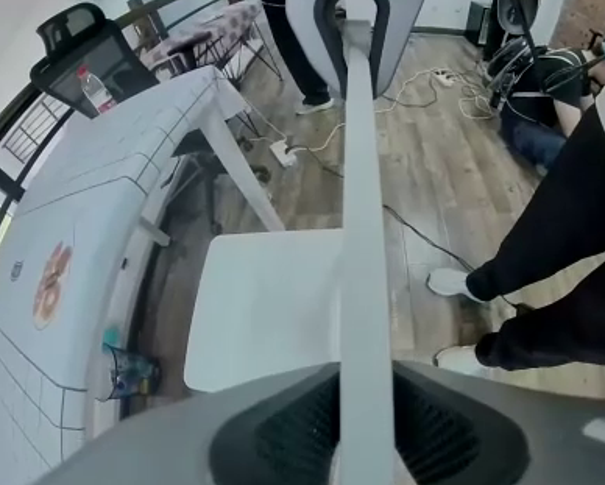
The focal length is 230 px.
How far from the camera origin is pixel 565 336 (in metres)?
0.244

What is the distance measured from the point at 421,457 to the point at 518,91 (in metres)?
1.643

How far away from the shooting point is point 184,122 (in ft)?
1.474

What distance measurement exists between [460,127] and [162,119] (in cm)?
159.3

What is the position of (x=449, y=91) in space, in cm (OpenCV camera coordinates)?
(109.0, -121.8, 143.2)

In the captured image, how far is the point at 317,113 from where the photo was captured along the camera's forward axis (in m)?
1.577

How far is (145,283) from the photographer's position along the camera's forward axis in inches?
48.48

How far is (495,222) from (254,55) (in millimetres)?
2935

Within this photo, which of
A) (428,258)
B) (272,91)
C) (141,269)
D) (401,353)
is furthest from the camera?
(272,91)

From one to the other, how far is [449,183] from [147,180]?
123.0cm

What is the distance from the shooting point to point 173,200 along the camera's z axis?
1.459 meters

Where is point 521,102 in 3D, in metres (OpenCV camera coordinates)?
(1.169, -0.823, 0.850)

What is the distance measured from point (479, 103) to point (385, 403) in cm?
207.7

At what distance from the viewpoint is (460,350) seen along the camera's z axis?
2.141 ft

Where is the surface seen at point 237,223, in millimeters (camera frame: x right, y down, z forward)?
(-340, -98, 1251)

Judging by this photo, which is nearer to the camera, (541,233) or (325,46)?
(325,46)

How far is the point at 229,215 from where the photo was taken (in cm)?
129.3

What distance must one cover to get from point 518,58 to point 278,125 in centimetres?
152.9

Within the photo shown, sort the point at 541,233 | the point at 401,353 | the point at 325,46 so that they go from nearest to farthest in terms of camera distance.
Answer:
the point at 325,46 < the point at 541,233 < the point at 401,353

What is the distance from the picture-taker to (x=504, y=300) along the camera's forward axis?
2.347 feet

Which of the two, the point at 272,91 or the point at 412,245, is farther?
the point at 272,91

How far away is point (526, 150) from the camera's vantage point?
3.011 ft

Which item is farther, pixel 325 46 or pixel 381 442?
pixel 325 46
